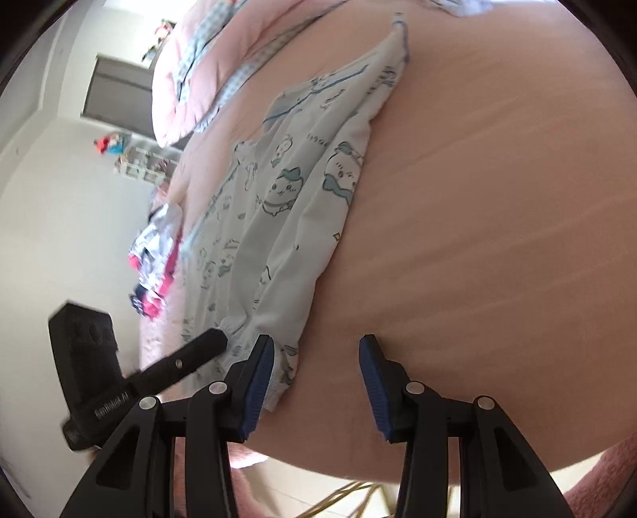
Please determine whether the point at <421, 450> is closer to the camera than the point at <276, 277>. Yes or no?
yes
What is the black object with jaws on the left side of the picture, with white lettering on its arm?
It is another robotic or hand-held gripper, with a black camera-like unit mounted on it.
Work out how far the point at <138, 161> is from the camera's viewpoint.
193.1cm
Ranking the pink quilt seen at <191, 80> and the garment seen at <287, 207> by distance from the camera, which comes out farther?
the pink quilt
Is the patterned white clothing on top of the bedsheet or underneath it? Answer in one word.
On
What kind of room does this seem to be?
A bedroom
I want to know how far the point at <140, 143> is from the camera.
197.7cm
